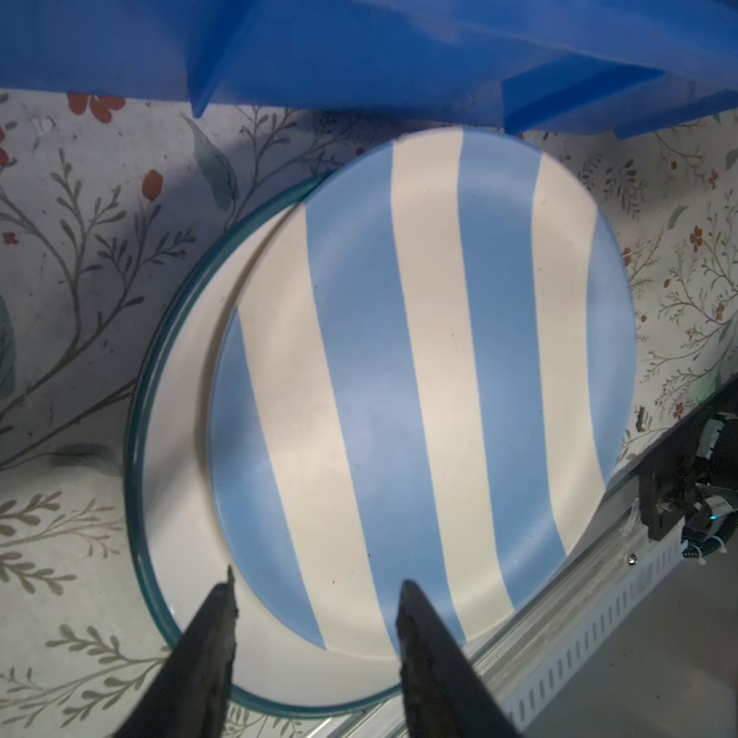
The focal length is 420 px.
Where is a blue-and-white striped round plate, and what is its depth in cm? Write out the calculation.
Position in the image: (424, 380)
Endpoints: (348, 653), (494, 134)
Size in the image = √((494 − 348)² + (653 − 134)²) = 539 px
Physical size ≈ 19.5 cm
Distance = focal length × physical size / size in the image = 420 × 19.5 / 539 = 15.2 cm
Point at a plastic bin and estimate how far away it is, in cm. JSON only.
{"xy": [567, 83], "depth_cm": 15.8}
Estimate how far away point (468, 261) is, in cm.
16.1
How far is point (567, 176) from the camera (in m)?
0.162
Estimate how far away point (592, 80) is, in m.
0.154
